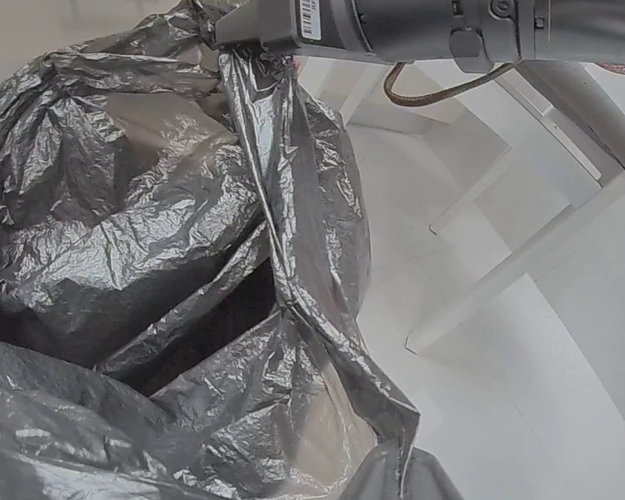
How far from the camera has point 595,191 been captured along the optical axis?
0.289 metres

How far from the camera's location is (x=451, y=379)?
549 mm

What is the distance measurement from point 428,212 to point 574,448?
27.09 inches

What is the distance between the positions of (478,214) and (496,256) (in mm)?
175

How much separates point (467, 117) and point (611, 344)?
0.855 meters

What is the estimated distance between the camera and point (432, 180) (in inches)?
39.08

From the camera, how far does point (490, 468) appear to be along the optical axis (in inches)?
17.95

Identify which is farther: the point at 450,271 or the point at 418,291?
the point at 450,271

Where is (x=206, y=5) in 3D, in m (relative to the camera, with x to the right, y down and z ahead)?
(-0.067, -0.140, 0.180)

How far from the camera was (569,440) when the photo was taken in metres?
0.562

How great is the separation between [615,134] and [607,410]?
91.0 cm

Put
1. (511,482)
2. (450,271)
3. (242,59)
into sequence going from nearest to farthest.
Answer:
(242,59) → (511,482) → (450,271)

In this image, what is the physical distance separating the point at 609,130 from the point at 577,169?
5.8 cm

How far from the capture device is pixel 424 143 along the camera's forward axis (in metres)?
1.150

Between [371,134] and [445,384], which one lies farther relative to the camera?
[371,134]

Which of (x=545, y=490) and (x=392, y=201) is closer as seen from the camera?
(x=545, y=490)

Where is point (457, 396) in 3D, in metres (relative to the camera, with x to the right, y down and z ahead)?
(0.245, 0.256, 0.532)

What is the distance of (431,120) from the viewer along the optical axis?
1.108 metres

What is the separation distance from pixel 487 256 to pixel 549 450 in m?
0.528

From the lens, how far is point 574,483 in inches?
19.25

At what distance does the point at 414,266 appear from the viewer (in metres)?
0.700

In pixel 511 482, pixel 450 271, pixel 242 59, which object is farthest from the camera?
pixel 450 271

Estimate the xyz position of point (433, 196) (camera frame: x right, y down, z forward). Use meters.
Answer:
(0.336, -0.155, 0.930)
